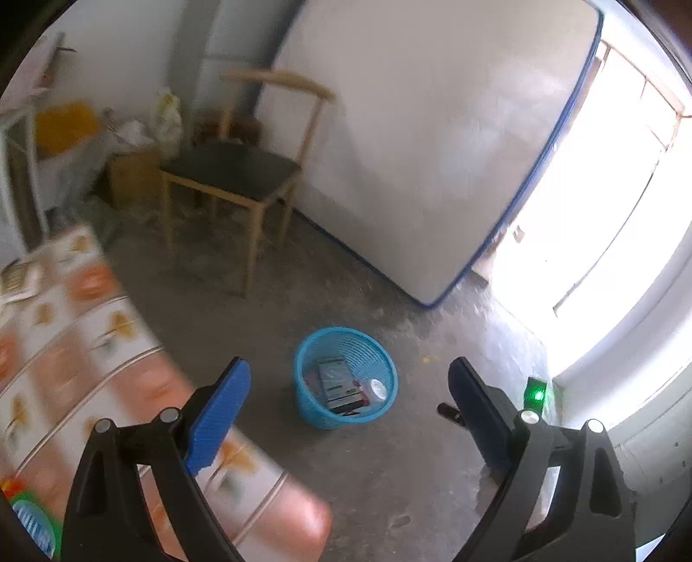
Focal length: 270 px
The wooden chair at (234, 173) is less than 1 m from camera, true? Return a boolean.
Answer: true
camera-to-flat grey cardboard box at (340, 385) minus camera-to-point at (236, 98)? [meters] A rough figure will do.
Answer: I'd say -0.56 m.
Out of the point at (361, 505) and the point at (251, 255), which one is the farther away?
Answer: The point at (251, 255), it's more distant.
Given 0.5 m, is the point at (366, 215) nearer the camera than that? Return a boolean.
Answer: false
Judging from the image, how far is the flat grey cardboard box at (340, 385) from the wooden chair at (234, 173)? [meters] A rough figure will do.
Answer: It's about 0.65 m.
